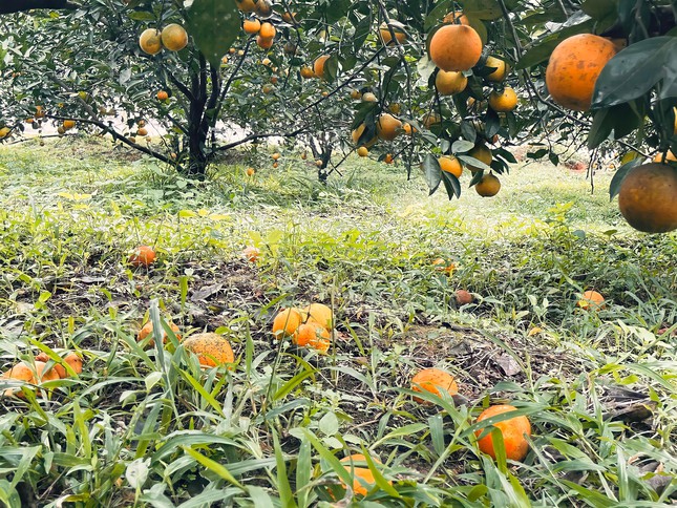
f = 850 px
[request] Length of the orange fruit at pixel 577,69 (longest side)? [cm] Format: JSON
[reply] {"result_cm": 7}
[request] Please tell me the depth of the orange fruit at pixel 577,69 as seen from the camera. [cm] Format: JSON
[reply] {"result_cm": 77}
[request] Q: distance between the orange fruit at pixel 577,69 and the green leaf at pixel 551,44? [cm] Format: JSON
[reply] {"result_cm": 9}
